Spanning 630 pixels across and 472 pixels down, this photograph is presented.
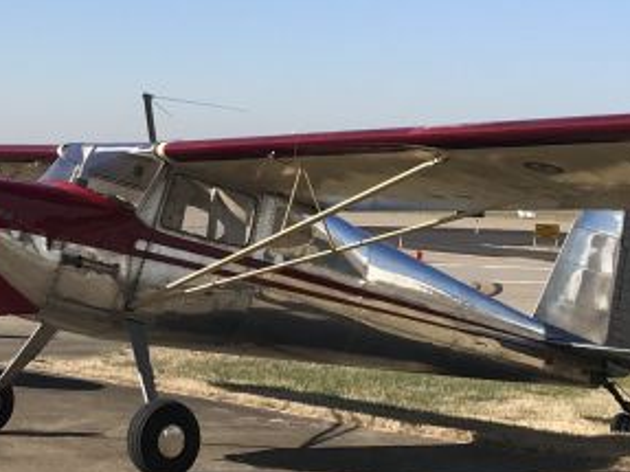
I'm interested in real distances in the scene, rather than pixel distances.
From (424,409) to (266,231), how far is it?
142 inches

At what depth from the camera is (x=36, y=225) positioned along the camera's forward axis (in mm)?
9995

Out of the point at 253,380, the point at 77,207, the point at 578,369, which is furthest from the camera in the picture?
the point at 253,380

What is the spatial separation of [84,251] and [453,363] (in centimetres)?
355

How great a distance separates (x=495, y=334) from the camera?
11797 millimetres

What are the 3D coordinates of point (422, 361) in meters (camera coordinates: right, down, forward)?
(0.98, 1.14, 11.74)

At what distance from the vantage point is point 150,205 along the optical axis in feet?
35.0

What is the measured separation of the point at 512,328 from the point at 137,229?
3.61 m

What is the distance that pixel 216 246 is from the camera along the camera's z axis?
427 inches

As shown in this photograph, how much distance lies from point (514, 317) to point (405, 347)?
115 cm

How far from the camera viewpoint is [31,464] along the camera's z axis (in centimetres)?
1007

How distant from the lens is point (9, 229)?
388 inches

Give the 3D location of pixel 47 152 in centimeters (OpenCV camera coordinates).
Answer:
(-266, -83, 1327)

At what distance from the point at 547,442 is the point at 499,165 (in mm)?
3578

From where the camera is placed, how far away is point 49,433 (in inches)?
454

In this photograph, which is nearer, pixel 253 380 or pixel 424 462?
pixel 424 462

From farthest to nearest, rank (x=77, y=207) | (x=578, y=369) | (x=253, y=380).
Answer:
1. (x=253, y=380)
2. (x=578, y=369)
3. (x=77, y=207)

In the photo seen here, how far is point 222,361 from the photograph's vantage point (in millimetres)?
17619

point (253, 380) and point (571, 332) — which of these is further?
point (253, 380)

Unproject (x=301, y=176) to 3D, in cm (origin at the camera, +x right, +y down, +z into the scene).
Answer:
(-10, -49, 1085)

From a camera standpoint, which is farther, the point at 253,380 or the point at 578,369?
the point at 253,380

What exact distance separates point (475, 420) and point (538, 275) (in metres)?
25.5

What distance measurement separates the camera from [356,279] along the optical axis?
11490 millimetres
